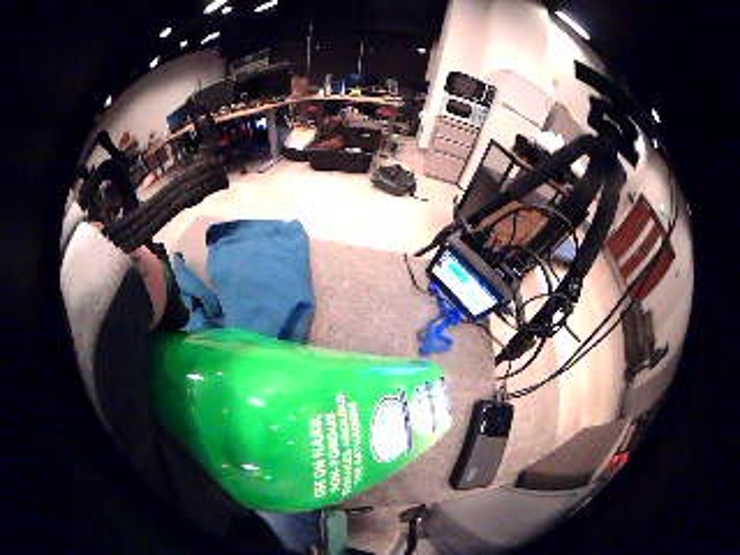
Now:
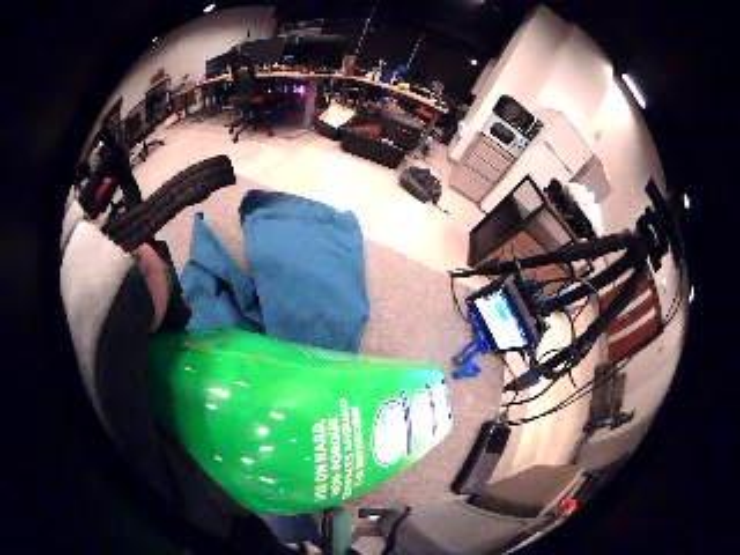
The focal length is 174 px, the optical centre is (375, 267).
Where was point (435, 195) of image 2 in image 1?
[411, 187]
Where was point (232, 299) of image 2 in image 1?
[203, 311]
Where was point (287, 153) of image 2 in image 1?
[261, 185]
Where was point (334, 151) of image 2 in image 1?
[304, 172]
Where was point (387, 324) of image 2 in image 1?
[338, 312]
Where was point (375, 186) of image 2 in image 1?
[350, 194]
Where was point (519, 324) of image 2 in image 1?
[481, 282]
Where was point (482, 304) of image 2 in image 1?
[439, 272]
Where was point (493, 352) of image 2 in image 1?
[470, 322]
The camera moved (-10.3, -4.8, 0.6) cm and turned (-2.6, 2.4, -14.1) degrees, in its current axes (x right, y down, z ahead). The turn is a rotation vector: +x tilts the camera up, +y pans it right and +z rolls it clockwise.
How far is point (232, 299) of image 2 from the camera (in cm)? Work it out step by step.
Same point in image 1: (203, 311)
Lens distortion: too large to triangulate
Depth ≈ 18.2 cm
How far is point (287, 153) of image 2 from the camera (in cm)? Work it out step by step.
Same point in image 1: (261, 185)
Lens distortion: too large to triangulate
Depth ≈ 125.2 cm
